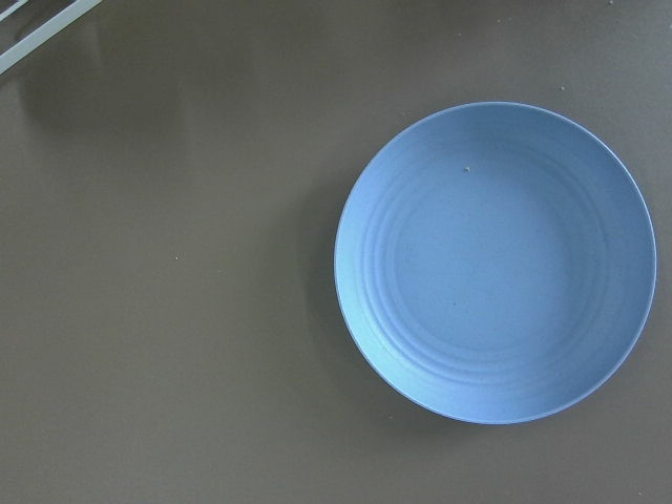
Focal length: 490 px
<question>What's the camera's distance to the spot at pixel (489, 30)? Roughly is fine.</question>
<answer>37 cm</answer>
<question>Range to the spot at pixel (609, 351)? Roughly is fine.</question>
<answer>35 cm</answer>
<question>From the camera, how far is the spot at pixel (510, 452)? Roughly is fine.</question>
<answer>37 cm</answer>
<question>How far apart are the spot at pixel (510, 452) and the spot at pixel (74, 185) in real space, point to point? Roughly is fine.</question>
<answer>39 cm</answer>
